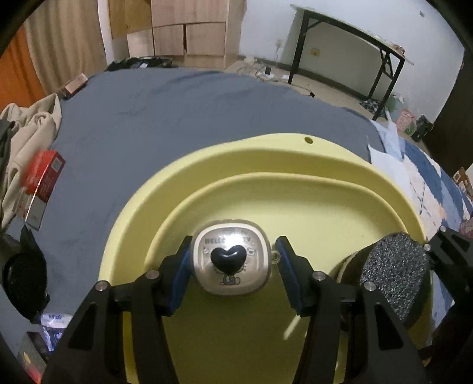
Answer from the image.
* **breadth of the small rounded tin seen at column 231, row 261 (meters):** 0.04
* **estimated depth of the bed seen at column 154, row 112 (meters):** 0.17
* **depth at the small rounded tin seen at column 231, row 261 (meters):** 0.08
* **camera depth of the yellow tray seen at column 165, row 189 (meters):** 0.10
